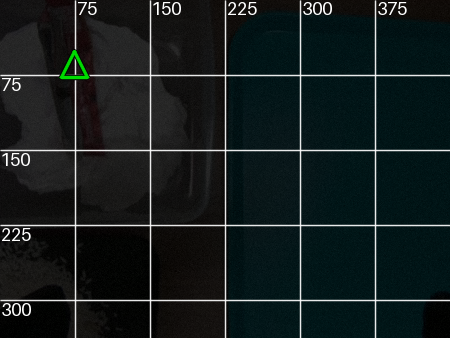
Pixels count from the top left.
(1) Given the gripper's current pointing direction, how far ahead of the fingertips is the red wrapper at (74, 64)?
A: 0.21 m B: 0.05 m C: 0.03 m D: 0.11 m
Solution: A
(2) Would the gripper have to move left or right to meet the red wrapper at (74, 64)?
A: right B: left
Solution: B
